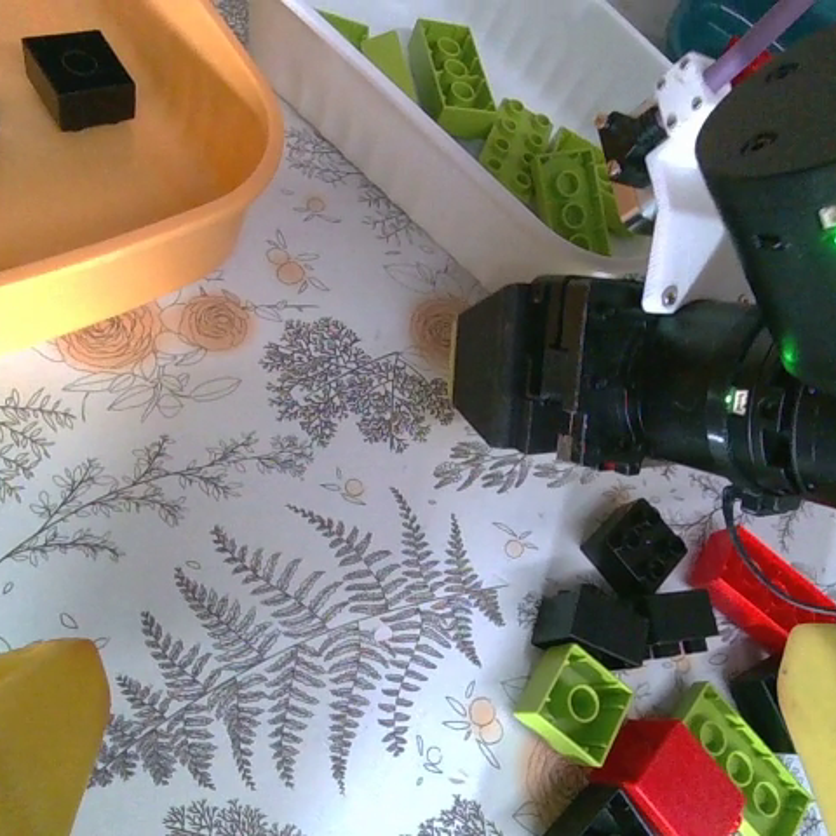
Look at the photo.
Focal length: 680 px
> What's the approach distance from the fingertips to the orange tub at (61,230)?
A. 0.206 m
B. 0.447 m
A
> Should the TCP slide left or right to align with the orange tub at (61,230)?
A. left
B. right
A
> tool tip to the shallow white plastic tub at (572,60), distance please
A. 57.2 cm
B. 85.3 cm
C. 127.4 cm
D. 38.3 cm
D
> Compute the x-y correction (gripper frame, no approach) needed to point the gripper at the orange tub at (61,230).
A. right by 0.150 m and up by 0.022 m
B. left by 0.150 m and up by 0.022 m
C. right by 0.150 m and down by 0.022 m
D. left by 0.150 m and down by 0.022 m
B
